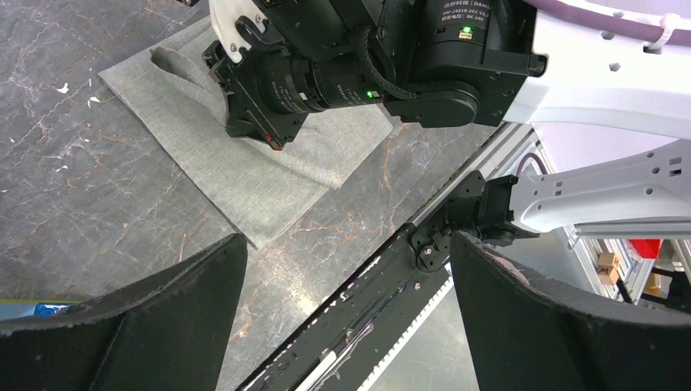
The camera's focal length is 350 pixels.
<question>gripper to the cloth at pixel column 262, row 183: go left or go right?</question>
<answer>Left, I think.</answer>
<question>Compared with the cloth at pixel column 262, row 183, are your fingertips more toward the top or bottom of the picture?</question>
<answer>The fingertips are nearer the bottom of the picture than the cloth at pixel column 262, row 183.</answer>
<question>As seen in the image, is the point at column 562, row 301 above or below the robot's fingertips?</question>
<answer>In the image, the point at column 562, row 301 is below the robot's fingertips.</answer>
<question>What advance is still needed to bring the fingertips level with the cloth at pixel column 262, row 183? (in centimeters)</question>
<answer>Approx. 20.3 cm.</answer>
